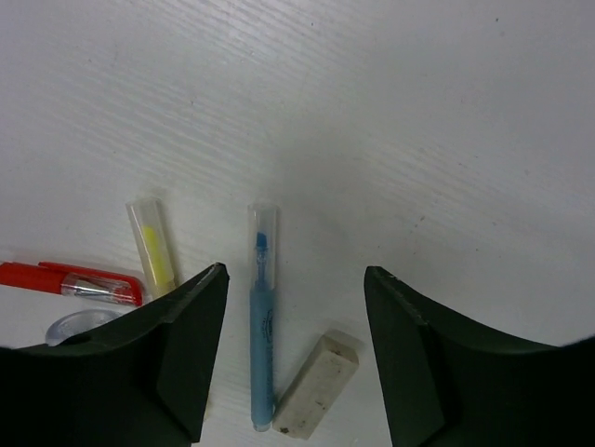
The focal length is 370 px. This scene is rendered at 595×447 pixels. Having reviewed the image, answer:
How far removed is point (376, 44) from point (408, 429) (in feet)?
0.440

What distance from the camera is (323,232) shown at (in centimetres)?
16.7

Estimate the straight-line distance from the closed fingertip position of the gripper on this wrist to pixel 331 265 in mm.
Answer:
28

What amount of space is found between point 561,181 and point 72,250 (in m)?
0.224

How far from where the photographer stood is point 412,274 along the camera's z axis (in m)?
0.172

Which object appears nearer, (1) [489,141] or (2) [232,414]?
(1) [489,141]

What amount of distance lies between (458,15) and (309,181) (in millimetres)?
88

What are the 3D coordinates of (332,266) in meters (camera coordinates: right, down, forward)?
(0.018, 0.021, 0.171)

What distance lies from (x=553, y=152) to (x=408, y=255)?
0.249ft

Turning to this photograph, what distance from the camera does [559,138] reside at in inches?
6.10

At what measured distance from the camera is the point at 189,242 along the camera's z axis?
16.8cm

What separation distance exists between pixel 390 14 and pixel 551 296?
150 millimetres

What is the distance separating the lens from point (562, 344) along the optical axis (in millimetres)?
183

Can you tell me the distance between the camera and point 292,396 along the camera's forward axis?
18.1 cm

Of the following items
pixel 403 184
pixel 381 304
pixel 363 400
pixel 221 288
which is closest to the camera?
pixel 381 304

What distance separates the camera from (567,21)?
14.3cm

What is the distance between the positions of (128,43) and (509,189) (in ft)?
0.566

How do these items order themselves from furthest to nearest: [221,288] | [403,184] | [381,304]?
1. [403,184]
2. [221,288]
3. [381,304]

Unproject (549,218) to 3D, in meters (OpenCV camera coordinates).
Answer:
(0.116, -0.002, 0.165)

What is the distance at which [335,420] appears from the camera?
196mm

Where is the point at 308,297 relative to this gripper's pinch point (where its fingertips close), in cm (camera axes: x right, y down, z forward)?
(0.7, 1.5, 2.7)

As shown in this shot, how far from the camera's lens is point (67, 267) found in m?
0.170

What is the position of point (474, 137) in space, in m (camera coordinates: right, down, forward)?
(0.077, -0.036, 0.155)

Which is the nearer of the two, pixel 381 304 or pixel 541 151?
pixel 381 304

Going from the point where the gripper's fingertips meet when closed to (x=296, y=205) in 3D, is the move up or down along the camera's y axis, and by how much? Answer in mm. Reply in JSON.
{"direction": "up", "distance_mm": 28}

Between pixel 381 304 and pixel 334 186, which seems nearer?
pixel 381 304

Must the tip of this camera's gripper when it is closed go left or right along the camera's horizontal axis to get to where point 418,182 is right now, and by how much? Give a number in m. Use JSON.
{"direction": "right", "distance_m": 0.055}
